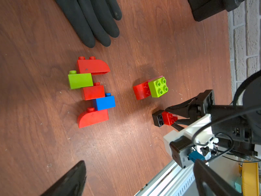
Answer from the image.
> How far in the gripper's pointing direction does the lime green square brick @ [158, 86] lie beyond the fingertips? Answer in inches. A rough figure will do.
About 6in.
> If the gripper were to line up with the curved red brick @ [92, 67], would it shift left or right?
Left, judging by the image.
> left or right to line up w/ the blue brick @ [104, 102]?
It's left for the blue brick @ [104, 102].
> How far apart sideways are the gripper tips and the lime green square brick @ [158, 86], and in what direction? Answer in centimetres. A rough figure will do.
About 4cm right, I think.
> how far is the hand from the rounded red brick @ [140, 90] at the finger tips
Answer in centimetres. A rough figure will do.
17cm, roughly.
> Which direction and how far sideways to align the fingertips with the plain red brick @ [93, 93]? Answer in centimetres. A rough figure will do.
About 8cm left, I think.
